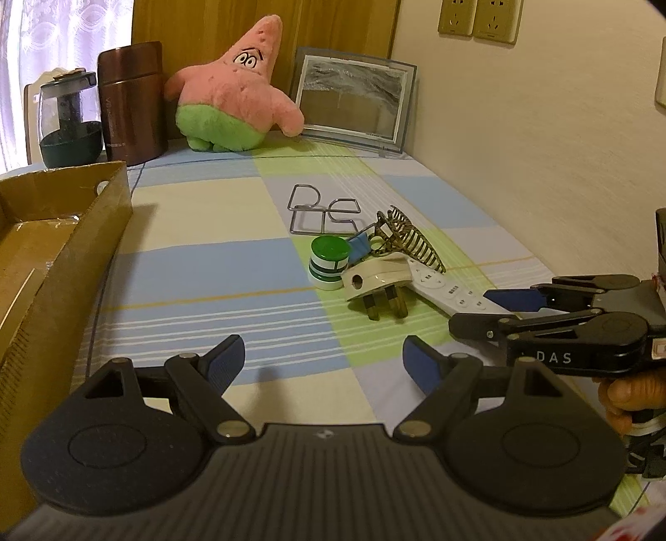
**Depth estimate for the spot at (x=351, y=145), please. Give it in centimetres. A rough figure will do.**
roughly 53 centimetres

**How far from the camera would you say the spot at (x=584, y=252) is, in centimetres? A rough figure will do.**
roughly 27 centimetres

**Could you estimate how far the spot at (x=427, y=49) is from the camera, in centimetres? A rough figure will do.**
roughly 44 centimetres

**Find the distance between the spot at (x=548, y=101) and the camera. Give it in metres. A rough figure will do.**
roughly 0.27 metres

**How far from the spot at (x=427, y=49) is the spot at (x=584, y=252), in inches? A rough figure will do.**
roughly 17 inches

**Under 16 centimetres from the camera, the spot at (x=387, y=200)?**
no

